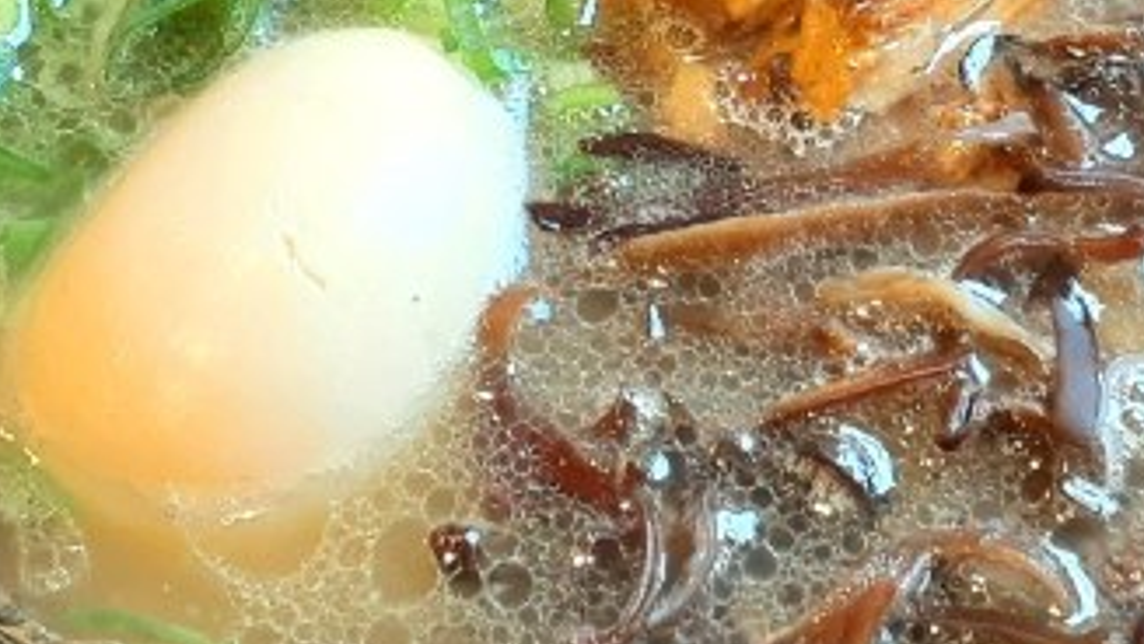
The soft-boiled egg lies at roughly 28.8 centimeters from the camera.
The soft-boiled egg is roughly 3.5 centimeters across.
Measured end to end, the soft-boiled egg is approximately 5.1 centimeters.
